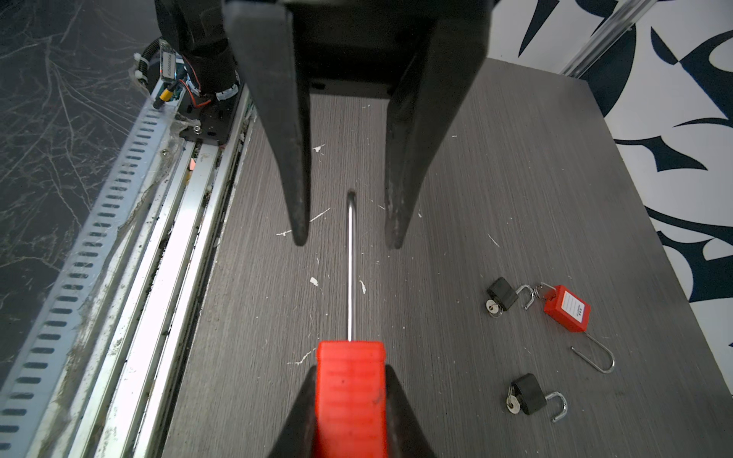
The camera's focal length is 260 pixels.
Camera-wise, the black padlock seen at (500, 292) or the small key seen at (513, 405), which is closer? The small key
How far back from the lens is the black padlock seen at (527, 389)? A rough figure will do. Approx. 30 cm
